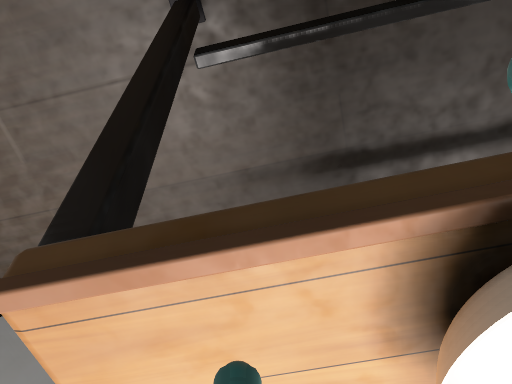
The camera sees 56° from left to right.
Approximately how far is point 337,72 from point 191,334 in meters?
0.841

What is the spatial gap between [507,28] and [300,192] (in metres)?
0.571

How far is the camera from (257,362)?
308 millimetres

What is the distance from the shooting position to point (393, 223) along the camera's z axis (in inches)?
9.54

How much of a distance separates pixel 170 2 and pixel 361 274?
2.679 feet

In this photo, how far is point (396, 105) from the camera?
3.519 ft

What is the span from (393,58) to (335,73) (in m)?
0.125

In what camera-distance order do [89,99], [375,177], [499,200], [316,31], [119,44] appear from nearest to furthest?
[499,200] → [316,31] → [119,44] → [89,99] → [375,177]

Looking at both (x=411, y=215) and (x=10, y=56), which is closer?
(x=411, y=215)

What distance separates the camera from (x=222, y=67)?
1018 millimetres

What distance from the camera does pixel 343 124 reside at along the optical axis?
1.097 m

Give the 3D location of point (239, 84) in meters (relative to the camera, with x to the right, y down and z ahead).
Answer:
(-0.036, -0.234, 1.039)

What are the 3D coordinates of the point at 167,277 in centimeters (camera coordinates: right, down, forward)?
(-4.8, 4.7, 26.1)

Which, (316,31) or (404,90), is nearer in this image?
(316,31)

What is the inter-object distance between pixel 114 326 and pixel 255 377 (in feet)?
0.462

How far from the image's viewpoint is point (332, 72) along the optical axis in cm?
102.8

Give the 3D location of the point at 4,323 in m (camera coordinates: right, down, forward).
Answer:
(-0.702, 0.367, 1.331)

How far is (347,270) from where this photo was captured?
0.264 metres

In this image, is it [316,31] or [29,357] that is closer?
[316,31]

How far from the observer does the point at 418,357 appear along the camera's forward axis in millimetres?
307

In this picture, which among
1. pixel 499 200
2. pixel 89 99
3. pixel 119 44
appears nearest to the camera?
pixel 499 200

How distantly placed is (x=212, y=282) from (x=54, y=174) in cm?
101.0

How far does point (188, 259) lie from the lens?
25.4 centimetres
